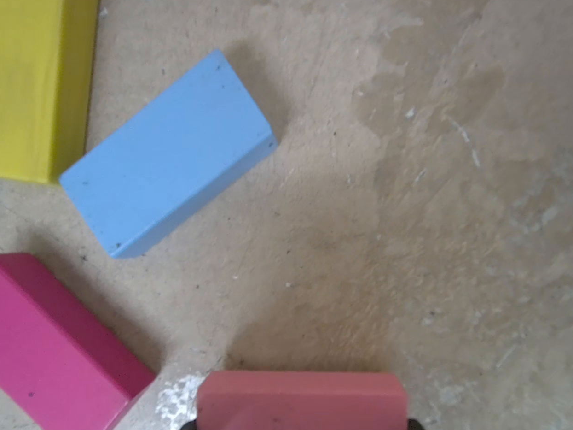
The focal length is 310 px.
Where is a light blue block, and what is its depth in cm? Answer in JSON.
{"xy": [196, 138], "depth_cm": 9.2}
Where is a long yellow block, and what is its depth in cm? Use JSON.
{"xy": [34, 25], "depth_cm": 9.4}
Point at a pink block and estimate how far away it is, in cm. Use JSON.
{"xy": [15, 319], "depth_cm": 9.6}
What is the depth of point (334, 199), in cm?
10.5
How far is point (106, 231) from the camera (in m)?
0.094
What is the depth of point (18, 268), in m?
0.100
